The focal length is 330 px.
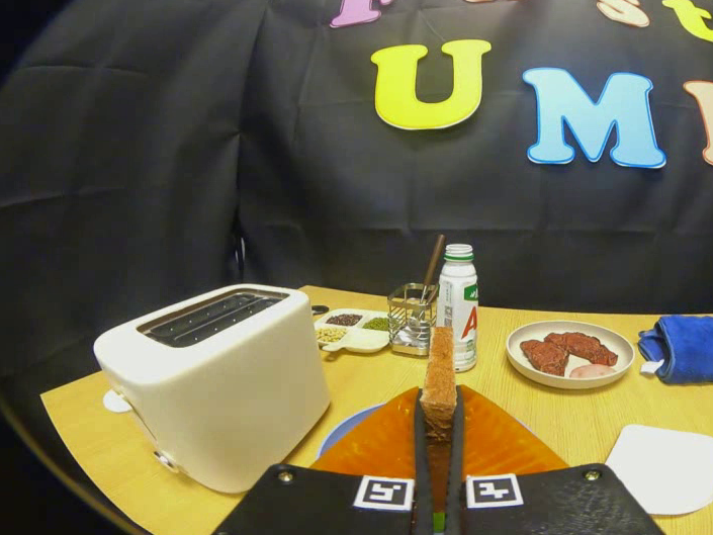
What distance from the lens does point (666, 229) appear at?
1.552 ft

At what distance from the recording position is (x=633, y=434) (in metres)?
0.200

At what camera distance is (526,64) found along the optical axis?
21.24 inches

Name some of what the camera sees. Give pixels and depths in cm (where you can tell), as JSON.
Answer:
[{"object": "white tray", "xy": [667, 468]}, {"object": "white toaster", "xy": [217, 382], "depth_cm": 20.2}, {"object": "bowl", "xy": [569, 354], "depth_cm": 38.8}, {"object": "bottle", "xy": [459, 293], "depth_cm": 39.1}, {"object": "blue towel", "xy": [702, 347], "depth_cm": 23.6}, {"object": "orange plate", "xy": [384, 443]}]

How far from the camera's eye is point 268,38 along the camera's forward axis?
794 millimetres

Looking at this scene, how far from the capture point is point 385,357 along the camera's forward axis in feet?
1.561

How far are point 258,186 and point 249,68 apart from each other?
46.0 cm

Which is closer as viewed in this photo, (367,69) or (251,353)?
(251,353)

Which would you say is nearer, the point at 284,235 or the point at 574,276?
the point at 574,276

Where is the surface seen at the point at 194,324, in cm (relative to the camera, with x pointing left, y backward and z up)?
(14.5, -25.5, -5.6)

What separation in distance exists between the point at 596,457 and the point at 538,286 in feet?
1.663

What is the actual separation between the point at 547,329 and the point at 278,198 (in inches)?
29.52

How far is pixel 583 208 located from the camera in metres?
0.562

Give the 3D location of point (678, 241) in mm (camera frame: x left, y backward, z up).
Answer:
(-714, -463, 59)

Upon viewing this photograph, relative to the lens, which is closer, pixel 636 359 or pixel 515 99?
pixel 636 359

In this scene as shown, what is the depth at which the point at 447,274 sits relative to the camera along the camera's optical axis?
399mm

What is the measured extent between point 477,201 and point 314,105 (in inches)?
20.94

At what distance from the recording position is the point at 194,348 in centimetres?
20.4
